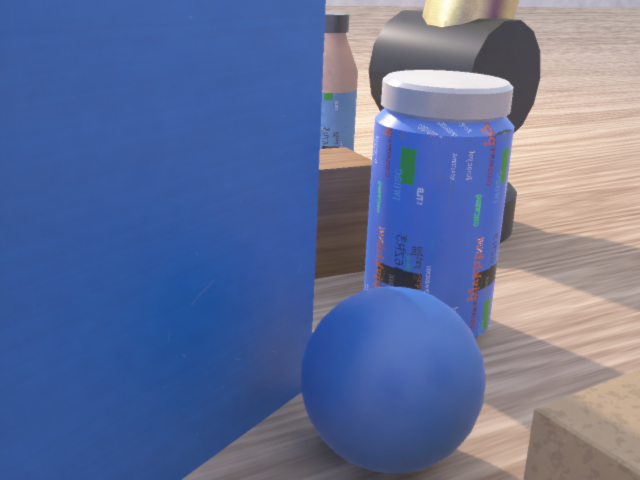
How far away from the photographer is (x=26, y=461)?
0.713 ft

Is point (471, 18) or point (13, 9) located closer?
point (13, 9)

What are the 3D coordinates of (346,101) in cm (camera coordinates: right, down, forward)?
(2.0, -10.4, 59.1)

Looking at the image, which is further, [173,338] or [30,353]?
[173,338]

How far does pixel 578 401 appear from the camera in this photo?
215mm

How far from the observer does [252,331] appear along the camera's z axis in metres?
0.297

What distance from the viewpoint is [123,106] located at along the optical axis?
0.717 ft

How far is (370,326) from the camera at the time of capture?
0.863 feet

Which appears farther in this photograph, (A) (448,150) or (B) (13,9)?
(A) (448,150)

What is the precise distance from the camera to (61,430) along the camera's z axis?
22.6 cm

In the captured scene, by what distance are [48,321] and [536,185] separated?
53.0 cm

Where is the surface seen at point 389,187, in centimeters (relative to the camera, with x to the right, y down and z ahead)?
(3.2, -2.4, 36.1)

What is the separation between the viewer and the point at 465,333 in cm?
27.2

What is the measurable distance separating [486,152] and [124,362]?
18.6cm

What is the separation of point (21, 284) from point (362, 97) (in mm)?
887

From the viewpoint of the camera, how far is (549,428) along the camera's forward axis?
208mm

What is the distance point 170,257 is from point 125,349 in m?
0.032
